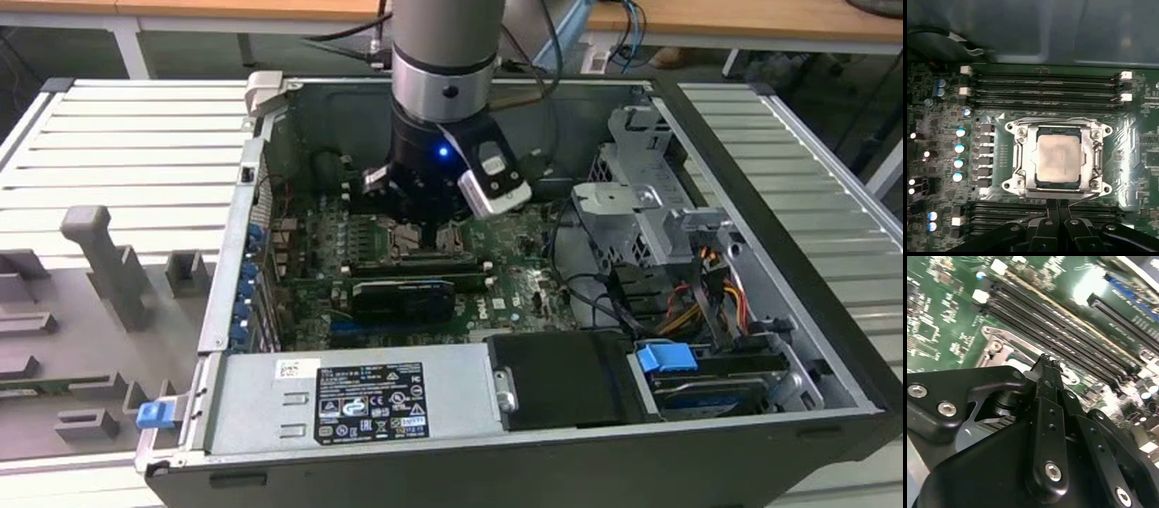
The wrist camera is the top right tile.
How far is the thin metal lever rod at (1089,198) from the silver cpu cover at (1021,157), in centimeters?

7.4cm

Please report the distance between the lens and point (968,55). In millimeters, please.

198mm

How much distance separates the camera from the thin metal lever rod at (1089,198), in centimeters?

19.0cm

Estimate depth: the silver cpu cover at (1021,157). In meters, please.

0.194m

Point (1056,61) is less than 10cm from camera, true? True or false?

False

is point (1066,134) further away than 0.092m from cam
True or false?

True

